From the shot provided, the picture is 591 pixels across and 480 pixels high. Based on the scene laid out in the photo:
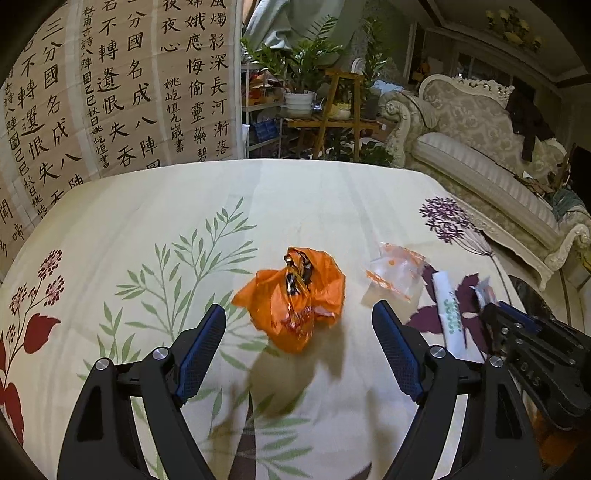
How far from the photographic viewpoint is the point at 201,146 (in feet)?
2.63

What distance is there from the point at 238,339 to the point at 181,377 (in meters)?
0.09

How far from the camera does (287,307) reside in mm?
120

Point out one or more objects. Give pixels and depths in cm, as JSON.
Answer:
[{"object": "crumpled orange plastic bag", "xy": [295, 299], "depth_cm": 12.6}]

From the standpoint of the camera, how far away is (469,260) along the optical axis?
0.21 metres

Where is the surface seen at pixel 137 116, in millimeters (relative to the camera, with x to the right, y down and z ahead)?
(-542, -443, 522)

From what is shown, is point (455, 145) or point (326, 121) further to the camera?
point (455, 145)

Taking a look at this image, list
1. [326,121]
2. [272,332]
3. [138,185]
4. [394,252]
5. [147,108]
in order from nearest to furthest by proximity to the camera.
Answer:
[272,332], [394,252], [138,185], [147,108], [326,121]

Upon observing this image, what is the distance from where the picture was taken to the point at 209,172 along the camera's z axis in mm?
305

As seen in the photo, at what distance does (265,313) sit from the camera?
4.36 inches

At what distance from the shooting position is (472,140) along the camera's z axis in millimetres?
1318

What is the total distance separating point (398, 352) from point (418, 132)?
63.13 inches

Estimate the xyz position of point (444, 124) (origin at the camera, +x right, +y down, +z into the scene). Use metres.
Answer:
(1.262, -1.063, 1.433)

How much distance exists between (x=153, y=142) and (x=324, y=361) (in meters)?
0.86

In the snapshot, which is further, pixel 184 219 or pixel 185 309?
pixel 184 219

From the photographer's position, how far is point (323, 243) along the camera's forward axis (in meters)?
0.22

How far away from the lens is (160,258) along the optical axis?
0.618 feet

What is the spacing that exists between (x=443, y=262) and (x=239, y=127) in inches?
37.30
